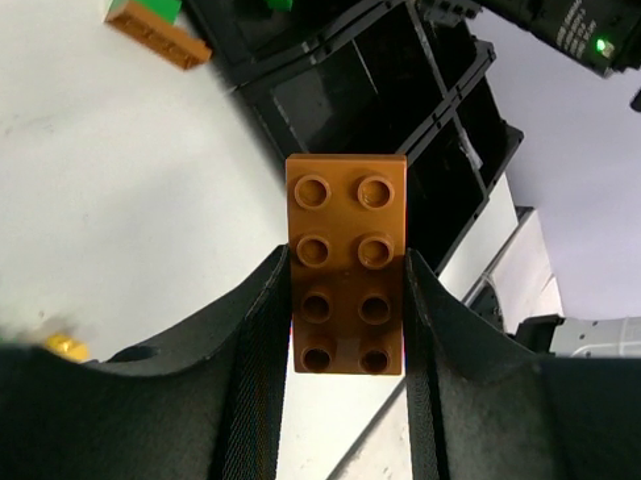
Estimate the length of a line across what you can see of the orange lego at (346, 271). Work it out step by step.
True size ~ 6.1 cm
Opposite edges: (346, 155), (346, 372)
Size in pixels = 372 - 155 = 217 px
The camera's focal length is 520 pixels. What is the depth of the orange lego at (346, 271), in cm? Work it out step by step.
Distance = focal length * true size / size in pixels = 520 * 6.1 / 217 = 14.6 cm
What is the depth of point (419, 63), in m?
0.493
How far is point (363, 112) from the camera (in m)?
0.531
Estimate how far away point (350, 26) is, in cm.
40.5
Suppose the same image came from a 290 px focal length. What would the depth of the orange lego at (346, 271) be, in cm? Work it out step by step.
Distance = focal length * true size / size in pixels = 290 * 6.1 / 217 = 8.2 cm
